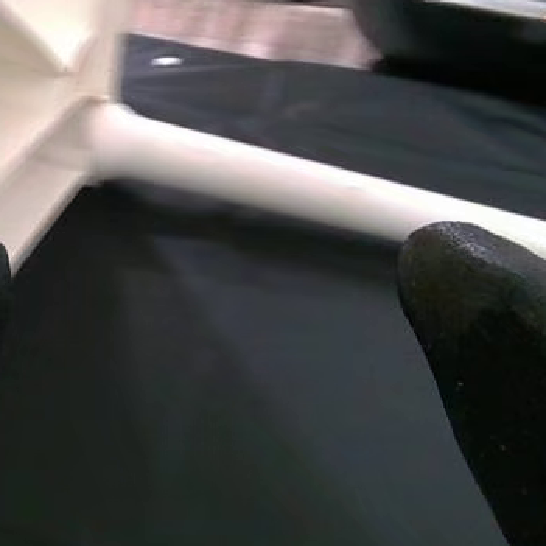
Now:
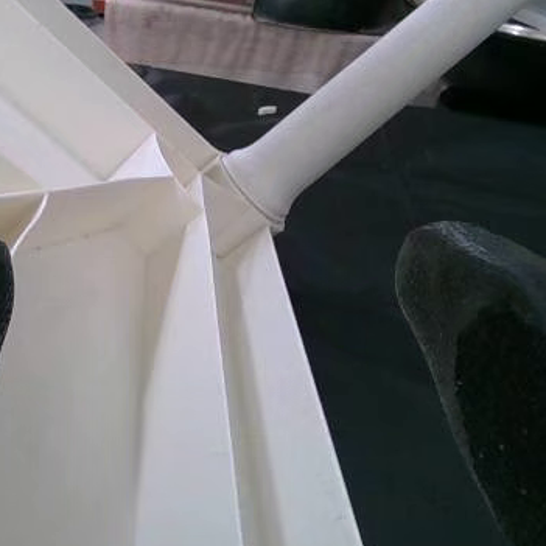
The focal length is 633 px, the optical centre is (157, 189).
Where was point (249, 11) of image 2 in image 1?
out of view
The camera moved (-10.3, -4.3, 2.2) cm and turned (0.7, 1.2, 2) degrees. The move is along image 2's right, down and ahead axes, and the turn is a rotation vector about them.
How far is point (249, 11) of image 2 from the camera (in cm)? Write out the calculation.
Same point in image 1: out of view, so can't triangulate
Estimated depth ≈ 94.9 cm
